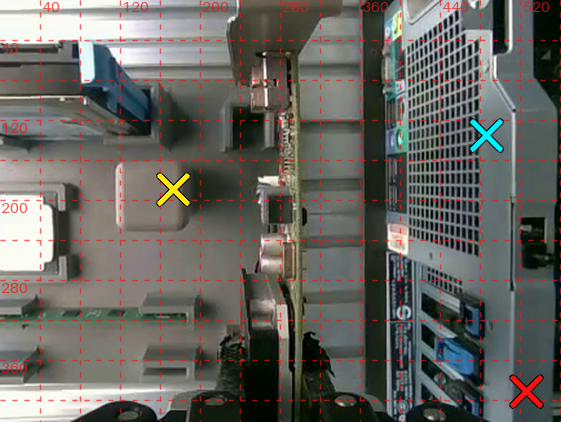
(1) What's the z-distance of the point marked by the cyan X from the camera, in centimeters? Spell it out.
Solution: Twenty-one centimetres
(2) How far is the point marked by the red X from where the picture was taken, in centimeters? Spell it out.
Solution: Twenty centimetres
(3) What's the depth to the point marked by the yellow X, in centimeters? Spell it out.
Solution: Twenty centimetres
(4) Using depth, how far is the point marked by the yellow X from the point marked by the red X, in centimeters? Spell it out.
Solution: Sixteen centimetres
